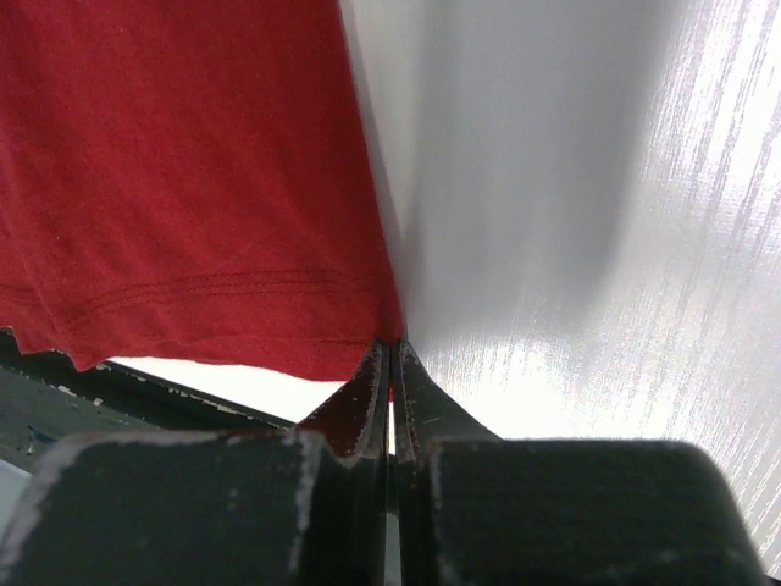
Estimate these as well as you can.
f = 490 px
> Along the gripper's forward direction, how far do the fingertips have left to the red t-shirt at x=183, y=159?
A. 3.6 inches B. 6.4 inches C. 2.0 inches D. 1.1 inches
C
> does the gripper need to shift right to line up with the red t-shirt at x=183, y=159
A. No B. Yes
A
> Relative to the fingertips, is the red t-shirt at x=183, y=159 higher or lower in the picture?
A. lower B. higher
B
